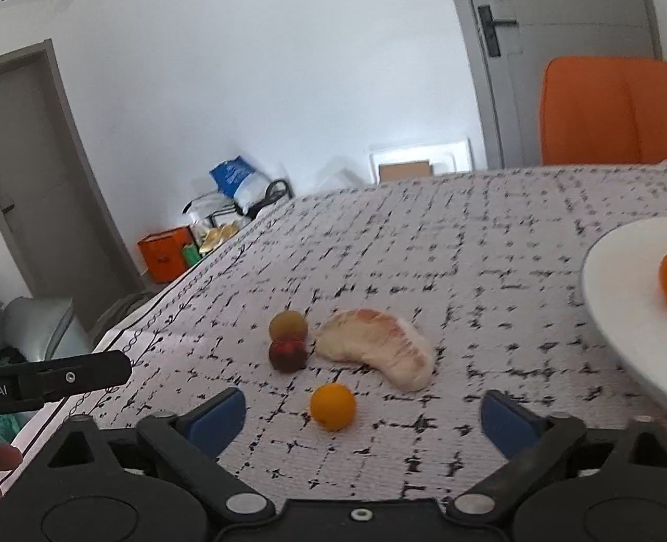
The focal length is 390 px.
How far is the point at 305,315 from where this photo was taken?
304 mm

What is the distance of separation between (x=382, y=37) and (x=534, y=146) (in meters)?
0.809

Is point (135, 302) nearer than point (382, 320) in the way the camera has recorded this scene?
No

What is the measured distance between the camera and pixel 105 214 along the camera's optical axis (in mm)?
2402

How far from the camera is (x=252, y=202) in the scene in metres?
1.910

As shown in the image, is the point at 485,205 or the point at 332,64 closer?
the point at 485,205

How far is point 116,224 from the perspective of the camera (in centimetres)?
257.8

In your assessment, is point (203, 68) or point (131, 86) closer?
point (203, 68)

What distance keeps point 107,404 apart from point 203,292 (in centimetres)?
16.1

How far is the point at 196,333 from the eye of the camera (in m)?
0.320

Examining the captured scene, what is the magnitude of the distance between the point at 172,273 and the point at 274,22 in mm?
1683

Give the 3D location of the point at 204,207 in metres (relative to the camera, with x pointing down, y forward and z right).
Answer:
(-0.355, 2.036, -0.710)

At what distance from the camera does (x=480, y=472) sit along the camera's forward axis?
0.145m

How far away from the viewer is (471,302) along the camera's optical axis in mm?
254

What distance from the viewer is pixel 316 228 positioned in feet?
1.530

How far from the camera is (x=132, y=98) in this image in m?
2.025

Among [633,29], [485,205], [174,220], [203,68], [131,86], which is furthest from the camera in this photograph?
[174,220]

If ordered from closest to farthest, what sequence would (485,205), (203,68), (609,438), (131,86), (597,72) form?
(609,438)
(485,205)
(597,72)
(203,68)
(131,86)

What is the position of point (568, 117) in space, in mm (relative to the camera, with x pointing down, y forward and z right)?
(-287, 569, 416)

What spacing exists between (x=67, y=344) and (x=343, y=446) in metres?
1.555

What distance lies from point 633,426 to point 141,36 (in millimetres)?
2563

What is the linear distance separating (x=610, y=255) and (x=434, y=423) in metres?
0.153

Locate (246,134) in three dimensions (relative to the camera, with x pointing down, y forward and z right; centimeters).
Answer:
(-72.7, 194.5, -46.5)
